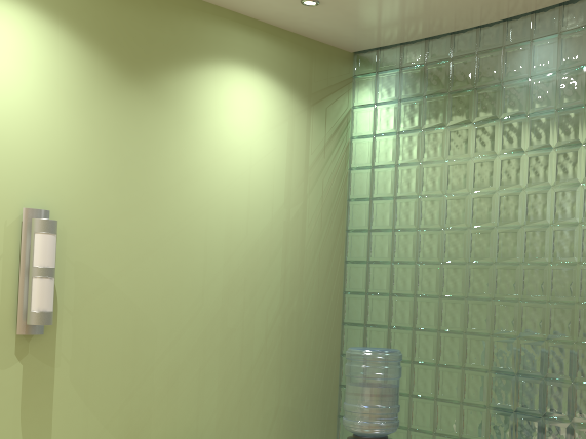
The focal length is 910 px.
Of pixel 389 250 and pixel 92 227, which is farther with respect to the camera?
pixel 389 250

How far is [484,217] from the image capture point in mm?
5047

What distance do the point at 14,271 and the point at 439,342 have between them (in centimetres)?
237

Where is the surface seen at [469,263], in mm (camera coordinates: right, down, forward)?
(1001, 246, 5100)

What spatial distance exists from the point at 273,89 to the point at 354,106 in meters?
0.69

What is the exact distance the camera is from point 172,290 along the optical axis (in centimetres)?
489

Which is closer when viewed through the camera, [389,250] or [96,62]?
[96,62]

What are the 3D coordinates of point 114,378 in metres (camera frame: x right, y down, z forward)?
(-0.89, 0.80, 4.62)

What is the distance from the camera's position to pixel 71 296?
4462mm

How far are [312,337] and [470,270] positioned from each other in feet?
3.72

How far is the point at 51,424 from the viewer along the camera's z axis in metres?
4.36

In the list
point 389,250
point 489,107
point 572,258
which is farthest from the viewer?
point 389,250

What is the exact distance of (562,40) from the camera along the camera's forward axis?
4.70 meters

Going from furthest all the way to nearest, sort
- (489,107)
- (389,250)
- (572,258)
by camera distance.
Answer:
(389,250), (489,107), (572,258)

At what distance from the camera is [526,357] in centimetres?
470

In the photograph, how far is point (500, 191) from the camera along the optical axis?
4970mm

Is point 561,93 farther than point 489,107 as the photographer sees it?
No

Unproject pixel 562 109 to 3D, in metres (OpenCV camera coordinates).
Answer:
(1.39, -0.57, 4.65)

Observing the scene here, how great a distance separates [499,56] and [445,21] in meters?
0.36

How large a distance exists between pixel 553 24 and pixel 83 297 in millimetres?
2782

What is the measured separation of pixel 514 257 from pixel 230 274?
62.5 inches

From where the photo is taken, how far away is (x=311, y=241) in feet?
18.5

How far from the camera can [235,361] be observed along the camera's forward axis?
5.18 metres
